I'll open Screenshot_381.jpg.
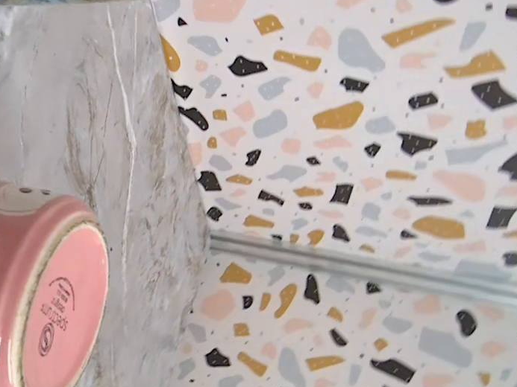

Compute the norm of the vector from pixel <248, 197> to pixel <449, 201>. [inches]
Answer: 10.6 inches
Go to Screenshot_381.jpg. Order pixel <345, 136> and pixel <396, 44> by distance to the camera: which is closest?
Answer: pixel <396, 44>
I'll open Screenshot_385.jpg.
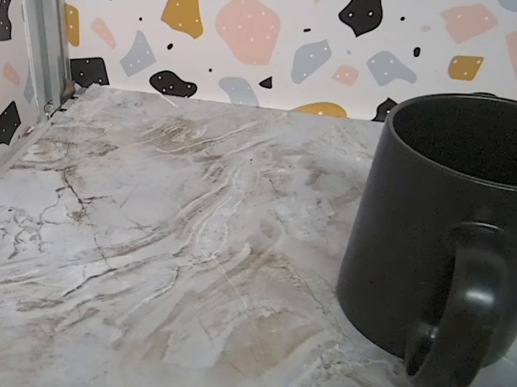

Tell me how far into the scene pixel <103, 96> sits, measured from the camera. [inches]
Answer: 19.3 inches
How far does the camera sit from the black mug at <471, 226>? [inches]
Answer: 9.3 inches
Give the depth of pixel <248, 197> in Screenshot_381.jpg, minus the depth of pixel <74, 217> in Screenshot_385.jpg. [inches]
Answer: 21.5 inches
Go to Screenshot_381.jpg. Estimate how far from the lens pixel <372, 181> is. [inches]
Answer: 31.0 inches
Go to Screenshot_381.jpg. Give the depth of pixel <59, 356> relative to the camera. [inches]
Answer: 7.6 inches
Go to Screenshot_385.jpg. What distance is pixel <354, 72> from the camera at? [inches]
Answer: 20.1 inches
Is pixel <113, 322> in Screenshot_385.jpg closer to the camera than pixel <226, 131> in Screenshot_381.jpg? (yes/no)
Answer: yes
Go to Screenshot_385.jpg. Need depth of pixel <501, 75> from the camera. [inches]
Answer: 19.9 inches
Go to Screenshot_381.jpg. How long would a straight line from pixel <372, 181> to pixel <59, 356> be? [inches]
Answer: 25.1 inches
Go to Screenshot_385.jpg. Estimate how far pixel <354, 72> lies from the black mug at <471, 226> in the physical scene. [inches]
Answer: 11.7 inches
